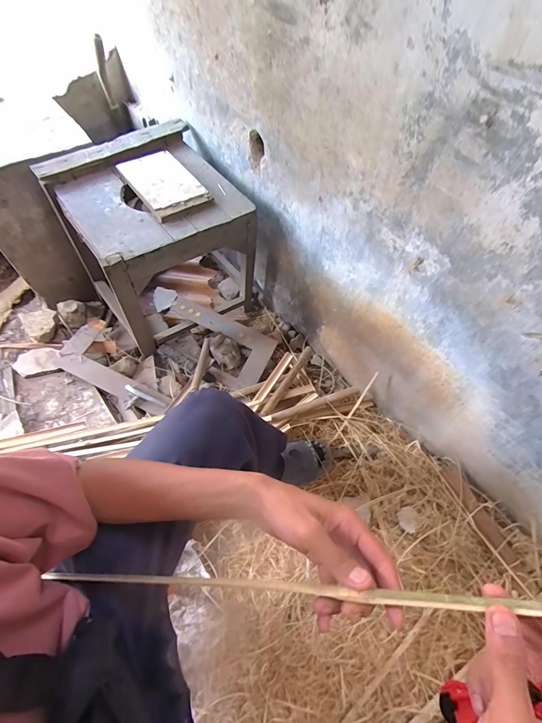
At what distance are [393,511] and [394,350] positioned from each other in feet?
1.33

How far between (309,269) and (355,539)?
764 mm

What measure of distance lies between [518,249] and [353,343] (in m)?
0.50

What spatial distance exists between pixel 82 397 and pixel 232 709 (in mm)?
832

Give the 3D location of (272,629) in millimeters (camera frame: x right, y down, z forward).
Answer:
(3, 566, 719)

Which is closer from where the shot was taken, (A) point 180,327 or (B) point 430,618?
(B) point 430,618

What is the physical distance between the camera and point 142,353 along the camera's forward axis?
1074 millimetres

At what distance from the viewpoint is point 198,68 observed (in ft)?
2.98

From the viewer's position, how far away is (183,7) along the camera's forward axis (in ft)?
2.84

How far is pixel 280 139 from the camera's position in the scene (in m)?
0.77

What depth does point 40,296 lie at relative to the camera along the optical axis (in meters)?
1.17

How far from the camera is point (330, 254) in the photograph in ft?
2.80

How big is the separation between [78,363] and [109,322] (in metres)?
0.21

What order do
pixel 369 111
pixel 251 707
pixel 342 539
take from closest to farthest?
pixel 342 539
pixel 369 111
pixel 251 707

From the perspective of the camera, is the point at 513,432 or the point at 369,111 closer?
the point at 369,111

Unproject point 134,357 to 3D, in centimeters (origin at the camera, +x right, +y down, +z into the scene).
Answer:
(-44.0, -1.2, 109.4)

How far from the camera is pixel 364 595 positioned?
0.28m

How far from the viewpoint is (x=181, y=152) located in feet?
3.29

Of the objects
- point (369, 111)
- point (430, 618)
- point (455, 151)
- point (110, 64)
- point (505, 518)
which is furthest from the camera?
point (110, 64)

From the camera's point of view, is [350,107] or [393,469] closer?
[350,107]

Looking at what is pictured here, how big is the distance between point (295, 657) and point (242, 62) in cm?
127.2

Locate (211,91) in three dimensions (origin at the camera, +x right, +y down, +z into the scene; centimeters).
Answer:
(-15.5, -70.3, 88.8)

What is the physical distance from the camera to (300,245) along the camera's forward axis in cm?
92.8
